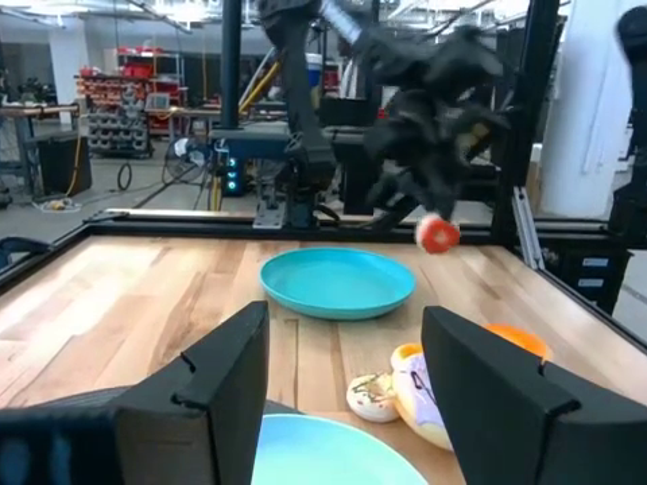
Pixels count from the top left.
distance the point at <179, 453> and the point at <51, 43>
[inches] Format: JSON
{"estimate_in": 208.2}
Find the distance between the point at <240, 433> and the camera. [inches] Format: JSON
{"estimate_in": 3.0}
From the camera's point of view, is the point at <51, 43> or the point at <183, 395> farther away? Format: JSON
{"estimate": "point at <51, 43>"}
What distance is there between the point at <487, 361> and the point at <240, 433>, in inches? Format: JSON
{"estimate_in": 1.8}
